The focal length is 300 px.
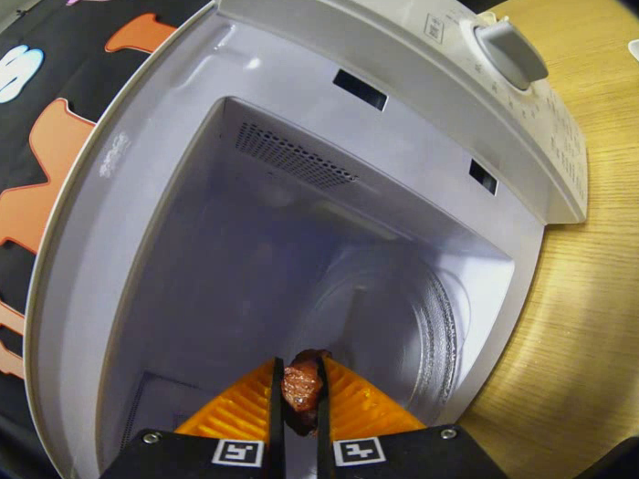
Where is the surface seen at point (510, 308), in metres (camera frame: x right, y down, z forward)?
(0.112, 0.045, 0.143)

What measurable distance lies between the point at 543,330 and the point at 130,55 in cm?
76.9

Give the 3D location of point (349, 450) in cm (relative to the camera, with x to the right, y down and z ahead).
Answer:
(1.0, 6.6, 6.1)

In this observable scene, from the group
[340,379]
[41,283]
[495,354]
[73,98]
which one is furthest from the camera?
[73,98]

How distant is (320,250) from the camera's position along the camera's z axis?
294 mm

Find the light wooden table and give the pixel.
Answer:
(624, 265)

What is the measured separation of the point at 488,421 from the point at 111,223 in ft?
0.76

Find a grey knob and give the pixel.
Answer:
[510,53]

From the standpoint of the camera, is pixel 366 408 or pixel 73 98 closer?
pixel 366 408

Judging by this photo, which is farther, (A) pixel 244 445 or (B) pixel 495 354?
(B) pixel 495 354

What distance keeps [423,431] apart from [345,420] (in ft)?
0.10

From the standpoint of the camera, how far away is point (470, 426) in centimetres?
14.2

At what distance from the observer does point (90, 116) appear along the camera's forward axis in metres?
0.40

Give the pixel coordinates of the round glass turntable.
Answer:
(406,328)

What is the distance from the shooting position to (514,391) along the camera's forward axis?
0.433ft

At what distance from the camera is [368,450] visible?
61mm

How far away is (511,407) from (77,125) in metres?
0.74

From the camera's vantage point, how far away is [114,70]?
400mm

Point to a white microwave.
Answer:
(396, 27)

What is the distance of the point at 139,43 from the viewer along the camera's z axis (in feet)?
1.33

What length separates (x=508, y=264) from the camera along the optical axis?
0.470 feet
